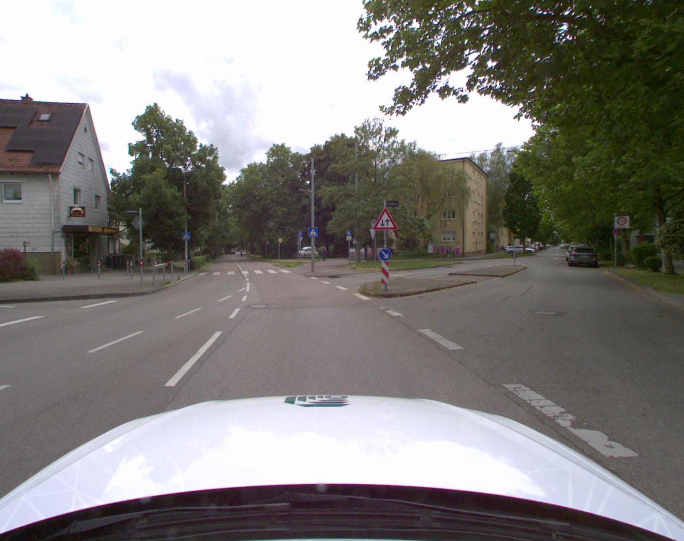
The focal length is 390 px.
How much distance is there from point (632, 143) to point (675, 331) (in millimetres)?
4219

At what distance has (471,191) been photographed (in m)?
48.0

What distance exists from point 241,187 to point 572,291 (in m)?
53.0

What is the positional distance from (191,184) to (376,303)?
2290 centimetres

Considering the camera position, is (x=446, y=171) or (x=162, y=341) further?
(x=446, y=171)

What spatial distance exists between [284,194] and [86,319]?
55796 mm

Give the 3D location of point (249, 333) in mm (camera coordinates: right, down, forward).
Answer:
(-1766, 1162, 7224)

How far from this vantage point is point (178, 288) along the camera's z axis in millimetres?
16333

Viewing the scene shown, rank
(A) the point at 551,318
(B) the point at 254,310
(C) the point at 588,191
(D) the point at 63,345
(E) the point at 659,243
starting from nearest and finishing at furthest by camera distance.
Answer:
(D) the point at 63,345
(A) the point at 551,318
(B) the point at 254,310
(E) the point at 659,243
(C) the point at 588,191

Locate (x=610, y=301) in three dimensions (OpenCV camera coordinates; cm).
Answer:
(723, 80, 1128)

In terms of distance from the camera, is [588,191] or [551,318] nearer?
[551,318]

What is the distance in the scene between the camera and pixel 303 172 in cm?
6162

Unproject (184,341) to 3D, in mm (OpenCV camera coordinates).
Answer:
(-2769, 1209, 6617)

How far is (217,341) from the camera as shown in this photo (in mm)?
6629

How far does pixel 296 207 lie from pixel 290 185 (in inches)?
375

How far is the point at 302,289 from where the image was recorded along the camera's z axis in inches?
602

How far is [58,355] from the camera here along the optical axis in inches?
225

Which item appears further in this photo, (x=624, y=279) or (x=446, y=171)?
(x=446, y=171)

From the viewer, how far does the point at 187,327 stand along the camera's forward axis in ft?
25.7

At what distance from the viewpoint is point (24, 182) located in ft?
71.4

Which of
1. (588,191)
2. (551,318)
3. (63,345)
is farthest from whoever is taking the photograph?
(588,191)

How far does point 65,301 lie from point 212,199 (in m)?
18.8

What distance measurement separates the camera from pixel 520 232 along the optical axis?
61614 mm
